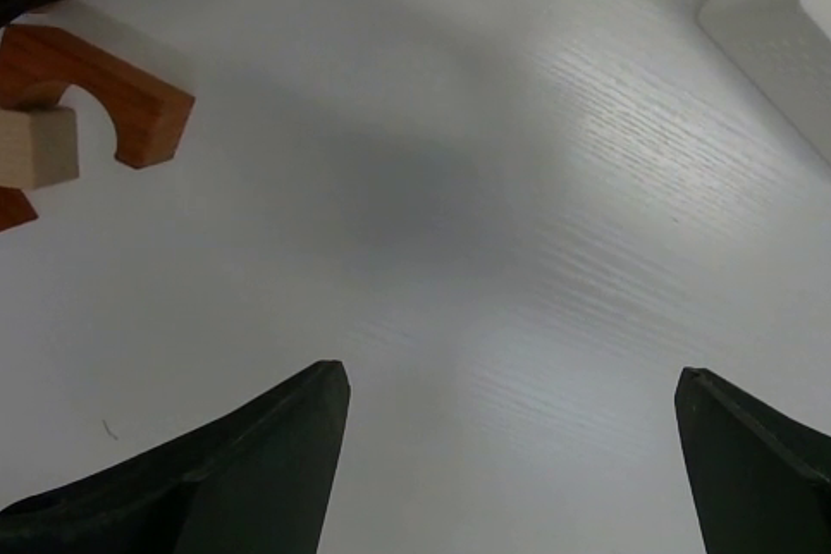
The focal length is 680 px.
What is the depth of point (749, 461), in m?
0.102
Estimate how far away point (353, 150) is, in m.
0.286
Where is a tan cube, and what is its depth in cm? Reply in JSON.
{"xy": [18, 150], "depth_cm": 25.4}
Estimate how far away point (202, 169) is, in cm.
28.7
